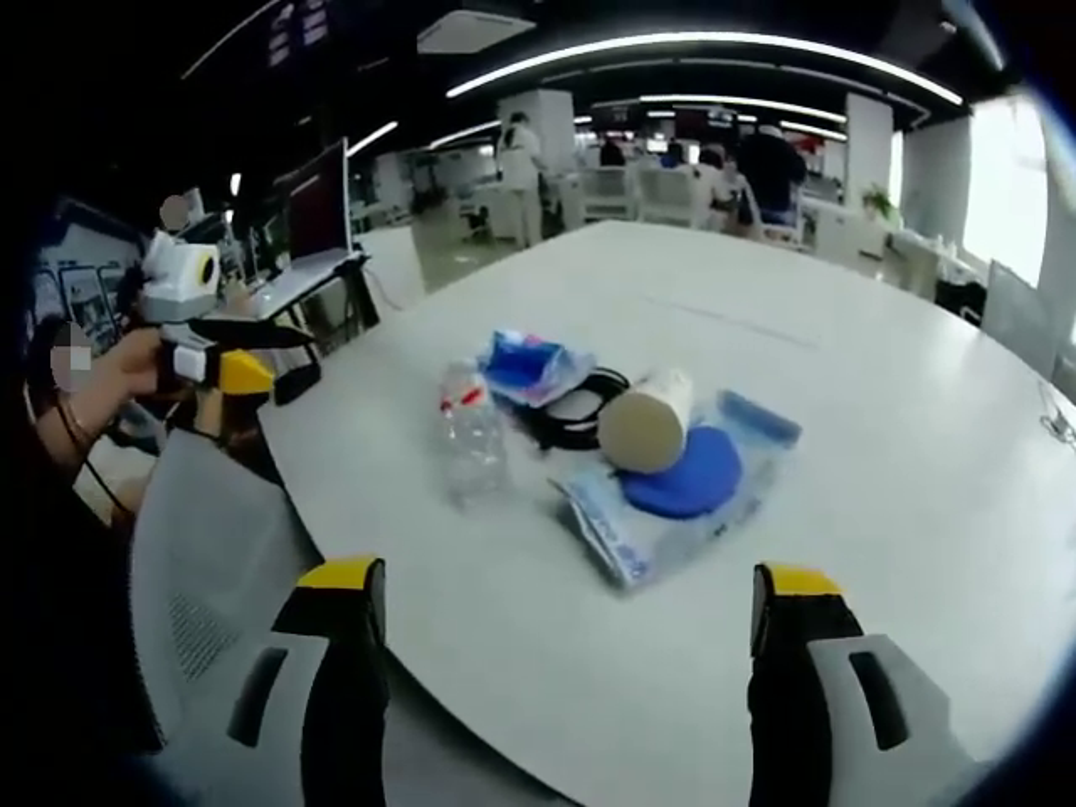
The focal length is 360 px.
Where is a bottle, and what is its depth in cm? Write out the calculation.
Location: (473, 421)
Edge pixels: (446, 433), (501, 428)
Span in pixels = sqrt((501 - 446)^2 + (433 - 428)^2) = 55 px
Actual span: about 4.8 cm
Distance from the camera = focal length * actual span / span in pixels = 360 * 4.8 / 55 = 31.4 cm
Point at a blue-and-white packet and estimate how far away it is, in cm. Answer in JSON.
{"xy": [636, 545], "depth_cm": 23.7}
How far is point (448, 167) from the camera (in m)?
4.499
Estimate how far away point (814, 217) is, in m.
2.023
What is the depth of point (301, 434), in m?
0.390
